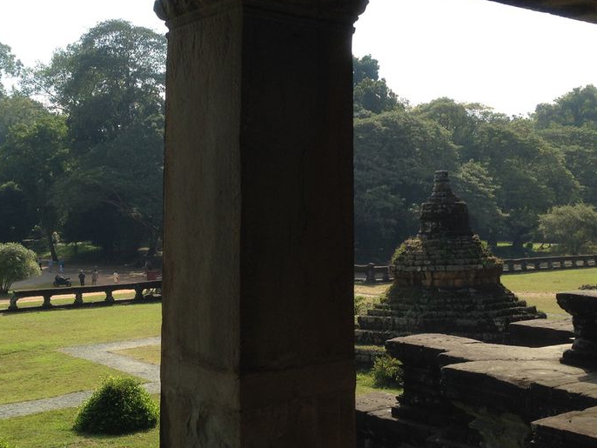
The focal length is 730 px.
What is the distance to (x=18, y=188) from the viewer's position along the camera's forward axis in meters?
36.3

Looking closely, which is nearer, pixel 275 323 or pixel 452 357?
pixel 275 323

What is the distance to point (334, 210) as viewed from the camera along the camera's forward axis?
200cm

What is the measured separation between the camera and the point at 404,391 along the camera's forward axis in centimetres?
679

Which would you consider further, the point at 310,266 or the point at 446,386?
the point at 446,386

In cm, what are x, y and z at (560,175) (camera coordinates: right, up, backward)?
(1448, 273, -4191)

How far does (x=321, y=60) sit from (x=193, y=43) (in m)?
0.35

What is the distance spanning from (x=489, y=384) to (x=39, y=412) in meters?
5.82

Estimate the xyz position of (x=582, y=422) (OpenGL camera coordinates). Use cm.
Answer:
(177, -124, -479)

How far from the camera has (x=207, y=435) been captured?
1.92 meters

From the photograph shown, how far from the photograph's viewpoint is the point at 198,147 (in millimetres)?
1953

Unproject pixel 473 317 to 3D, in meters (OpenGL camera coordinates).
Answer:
(3.27, -1.74, -14.12)

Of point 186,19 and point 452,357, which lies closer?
point 186,19

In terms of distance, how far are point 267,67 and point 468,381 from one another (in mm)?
4517

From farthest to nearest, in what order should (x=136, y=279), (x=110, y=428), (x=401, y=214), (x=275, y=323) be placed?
1. (x=401, y=214)
2. (x=136, y=279)
3. (x=110, y=428)
4. (x=275, y=323)

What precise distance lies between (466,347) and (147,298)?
629 inches

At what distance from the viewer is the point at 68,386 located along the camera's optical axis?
10445mm

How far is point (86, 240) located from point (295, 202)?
3649 cm

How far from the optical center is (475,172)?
38274mm

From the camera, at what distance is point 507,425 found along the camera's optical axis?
570 cm

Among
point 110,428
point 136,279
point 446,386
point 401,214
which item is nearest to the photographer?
point 446,386

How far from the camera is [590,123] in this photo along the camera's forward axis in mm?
72296

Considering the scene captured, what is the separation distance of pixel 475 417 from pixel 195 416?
4.52 m
